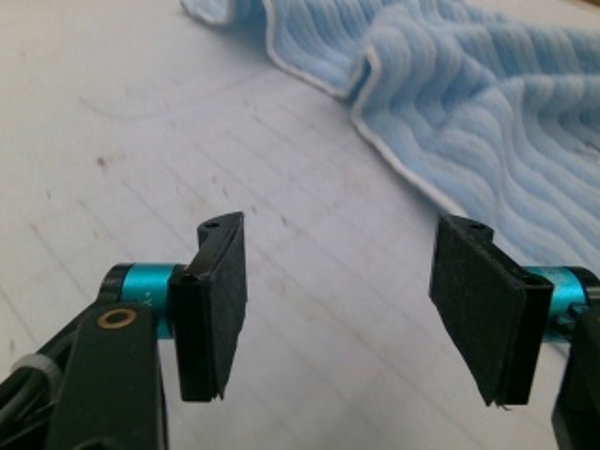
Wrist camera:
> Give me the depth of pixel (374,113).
22.8 cm
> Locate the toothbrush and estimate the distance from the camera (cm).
no toothbrush visible
